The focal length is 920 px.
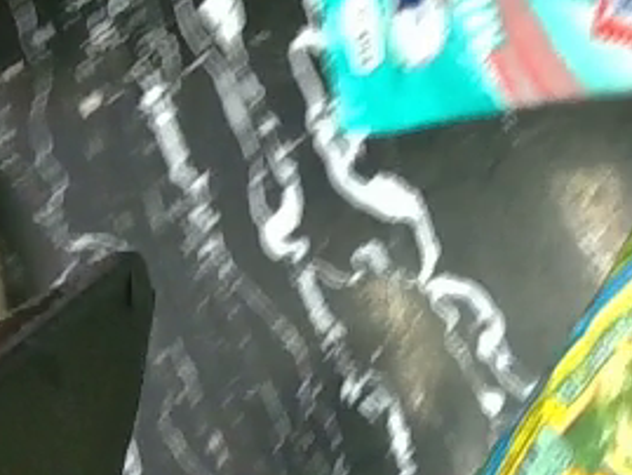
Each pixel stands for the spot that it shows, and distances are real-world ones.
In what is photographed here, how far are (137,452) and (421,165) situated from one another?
193 mm

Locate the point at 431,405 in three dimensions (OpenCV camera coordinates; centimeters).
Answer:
(3.8, 5.4, 29.8)

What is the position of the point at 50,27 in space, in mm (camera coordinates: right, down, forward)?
(-104, -83, 368)

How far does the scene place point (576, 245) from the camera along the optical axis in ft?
0.83

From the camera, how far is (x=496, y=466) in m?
0.27

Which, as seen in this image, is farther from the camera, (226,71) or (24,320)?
(226,71)

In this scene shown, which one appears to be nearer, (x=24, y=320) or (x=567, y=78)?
(x=24, y=320)

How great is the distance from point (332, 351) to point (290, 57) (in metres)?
0.10

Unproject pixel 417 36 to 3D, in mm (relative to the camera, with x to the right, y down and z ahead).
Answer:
(28, -56, 252)

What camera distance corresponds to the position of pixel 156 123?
1.128 ft

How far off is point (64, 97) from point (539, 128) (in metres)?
0.20

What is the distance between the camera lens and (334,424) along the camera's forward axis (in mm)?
325

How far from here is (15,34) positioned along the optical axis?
0.38 m

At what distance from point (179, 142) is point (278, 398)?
0.10 meters

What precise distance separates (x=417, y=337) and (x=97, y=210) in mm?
151

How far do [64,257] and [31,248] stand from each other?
2.1cm

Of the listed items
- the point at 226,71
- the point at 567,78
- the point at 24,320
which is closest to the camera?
the point at 24,320

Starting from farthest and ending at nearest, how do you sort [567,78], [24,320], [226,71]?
[226,71], [567,78], [24,320]

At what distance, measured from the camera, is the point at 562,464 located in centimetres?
24.4

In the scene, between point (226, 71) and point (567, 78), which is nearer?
point (567, 78)

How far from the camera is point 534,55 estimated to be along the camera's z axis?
223 millimetres

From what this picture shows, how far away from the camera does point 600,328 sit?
22.9cm

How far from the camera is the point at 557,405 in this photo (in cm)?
24.3
